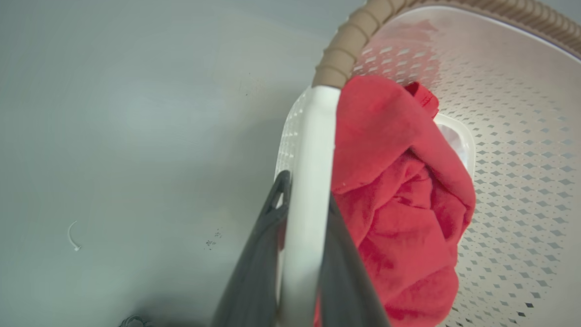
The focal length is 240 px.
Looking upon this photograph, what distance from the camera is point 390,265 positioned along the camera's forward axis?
11.2 cm

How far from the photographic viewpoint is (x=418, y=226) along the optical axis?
0.385 feet

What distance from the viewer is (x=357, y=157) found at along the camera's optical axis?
11.3 centimetres

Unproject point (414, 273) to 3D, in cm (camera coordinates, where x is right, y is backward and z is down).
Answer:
(6.2, -11.5, 5.5)

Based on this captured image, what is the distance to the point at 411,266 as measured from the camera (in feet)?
0.373

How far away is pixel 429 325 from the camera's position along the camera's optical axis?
0.135m

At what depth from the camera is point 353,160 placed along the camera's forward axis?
0.113m

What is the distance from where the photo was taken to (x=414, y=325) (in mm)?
131

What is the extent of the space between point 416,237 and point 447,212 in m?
0.043

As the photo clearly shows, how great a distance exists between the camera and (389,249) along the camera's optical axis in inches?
4.49

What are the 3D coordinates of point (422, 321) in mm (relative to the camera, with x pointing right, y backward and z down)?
(78, -133, 93)

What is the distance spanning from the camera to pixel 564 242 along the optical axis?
19.0 cm

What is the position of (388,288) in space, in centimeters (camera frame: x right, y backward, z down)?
(4.8, -11.3, 6.1)
